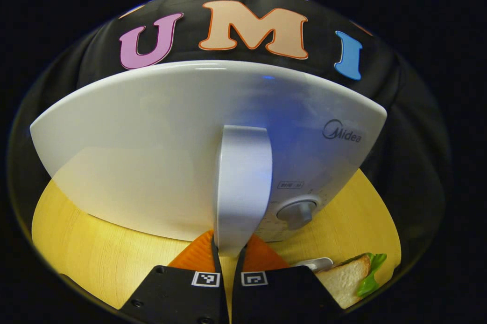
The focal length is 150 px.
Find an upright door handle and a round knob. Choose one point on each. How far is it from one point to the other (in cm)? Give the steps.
Upright door handle: at (243, 176), depth ≈ 5.4 cm
Round knob: at (299, 214), depth ≈ 10.6 cm
Gap across the image ≈ 6.3 cm
Depth gap = 10.6 − 5.4 = 5.2 cm
Distance = √(gap across the image² + depth gap²) = √(6.3² + 5.2²) = 8.2 cm
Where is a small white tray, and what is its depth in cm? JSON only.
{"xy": [315, 263], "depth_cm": 15.3}
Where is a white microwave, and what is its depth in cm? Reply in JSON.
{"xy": [141, 153], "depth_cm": 7.6}
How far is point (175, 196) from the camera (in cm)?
10.5
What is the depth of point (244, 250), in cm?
9.8
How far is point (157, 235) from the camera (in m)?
0.187
